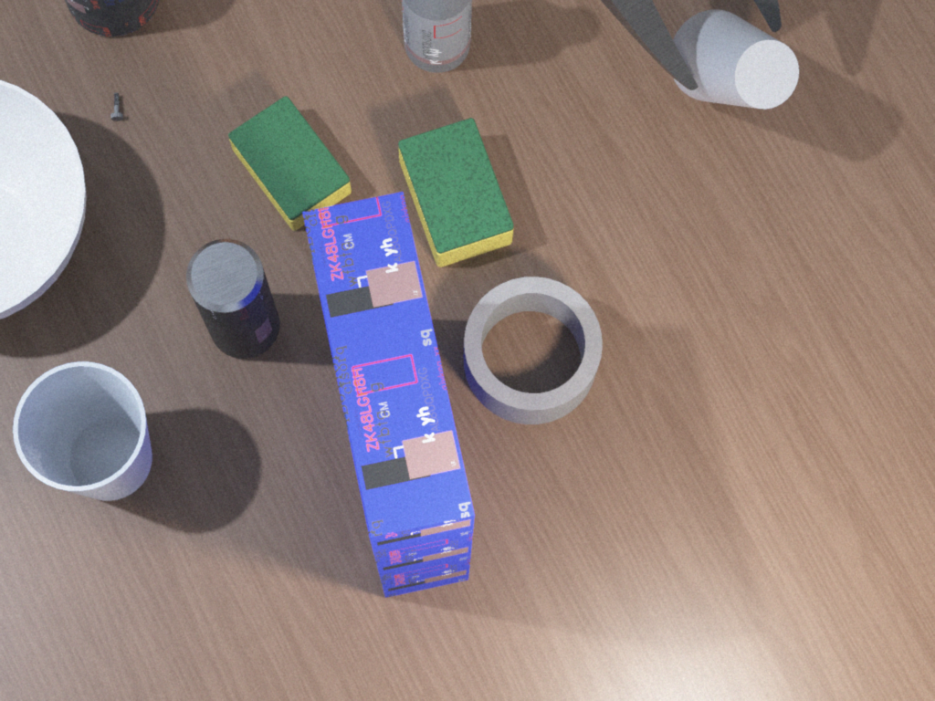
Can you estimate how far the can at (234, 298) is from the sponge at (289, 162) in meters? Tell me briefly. 0.17 meters
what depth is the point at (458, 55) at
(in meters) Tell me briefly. 1.40 meters, roughly.
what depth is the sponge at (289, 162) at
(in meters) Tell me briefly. 1.36 meters, roughly.
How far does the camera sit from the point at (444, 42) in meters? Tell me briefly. 1.36 meters from the camera.
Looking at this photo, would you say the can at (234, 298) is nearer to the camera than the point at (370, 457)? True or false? false
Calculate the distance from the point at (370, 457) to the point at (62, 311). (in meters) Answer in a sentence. That's roughly 0.41 meters.
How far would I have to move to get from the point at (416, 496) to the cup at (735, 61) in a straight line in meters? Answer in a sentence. I get 0.43 meters.
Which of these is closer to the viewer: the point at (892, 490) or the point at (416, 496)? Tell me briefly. Closer: the point at (416, 496)
